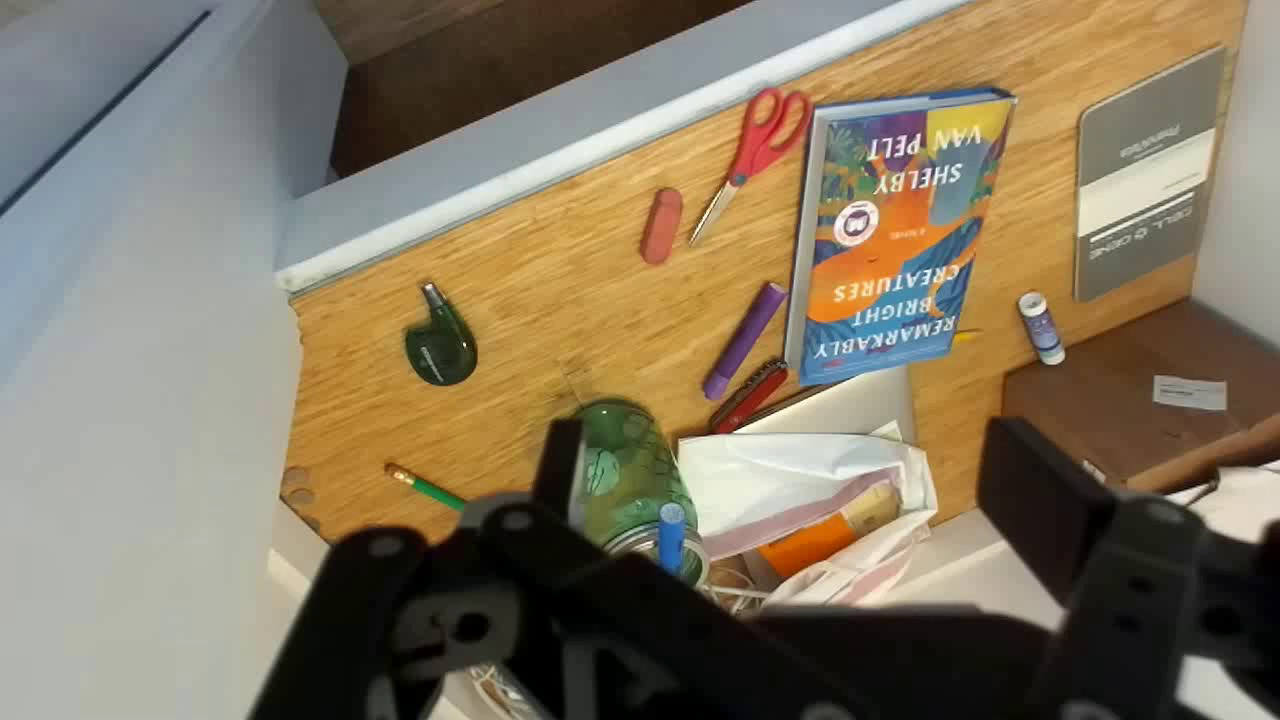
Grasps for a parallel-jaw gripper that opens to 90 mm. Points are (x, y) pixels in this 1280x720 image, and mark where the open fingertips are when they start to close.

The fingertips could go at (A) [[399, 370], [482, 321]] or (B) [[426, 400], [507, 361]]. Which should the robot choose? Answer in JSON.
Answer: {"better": "A", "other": "misses"}

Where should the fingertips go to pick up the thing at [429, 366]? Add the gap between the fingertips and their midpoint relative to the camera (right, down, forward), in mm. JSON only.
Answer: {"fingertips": [[405, 367], [477, 326]], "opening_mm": 65, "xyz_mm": [-156, -14, 561]}

